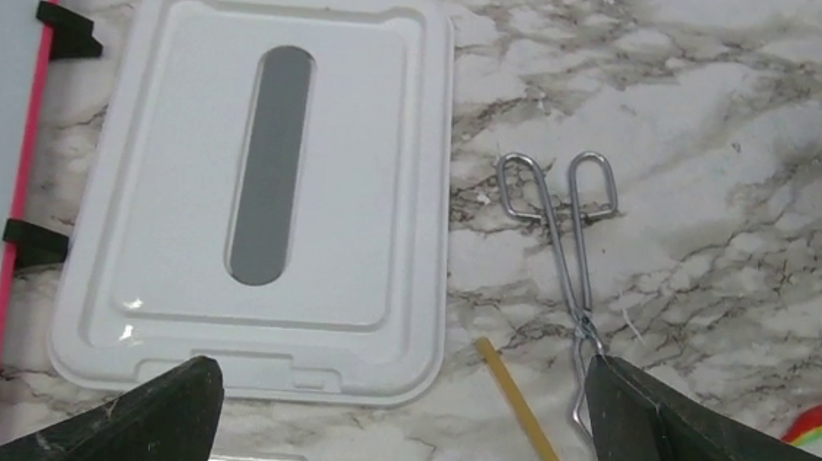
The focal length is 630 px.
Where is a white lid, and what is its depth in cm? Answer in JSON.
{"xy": [326, 335], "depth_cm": 34.8}
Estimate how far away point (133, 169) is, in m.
0.376
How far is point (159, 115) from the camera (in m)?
0.389
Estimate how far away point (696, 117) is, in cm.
44.0
